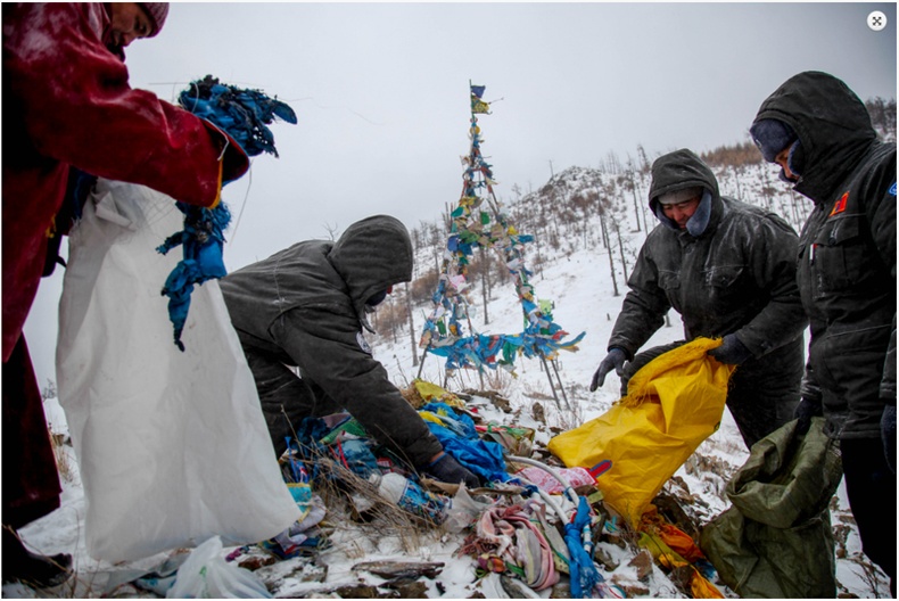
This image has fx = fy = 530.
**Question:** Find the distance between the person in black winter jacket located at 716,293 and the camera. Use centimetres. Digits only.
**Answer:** 198.8

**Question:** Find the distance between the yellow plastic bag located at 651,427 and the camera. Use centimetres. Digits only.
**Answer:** 182.1

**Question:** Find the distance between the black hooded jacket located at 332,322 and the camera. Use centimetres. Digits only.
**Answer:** 162.0

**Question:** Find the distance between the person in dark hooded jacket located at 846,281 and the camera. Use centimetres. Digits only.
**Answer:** 136.9

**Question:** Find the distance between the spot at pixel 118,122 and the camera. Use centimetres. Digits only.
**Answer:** 94.3

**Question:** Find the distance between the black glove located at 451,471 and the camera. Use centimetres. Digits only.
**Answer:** 169.6

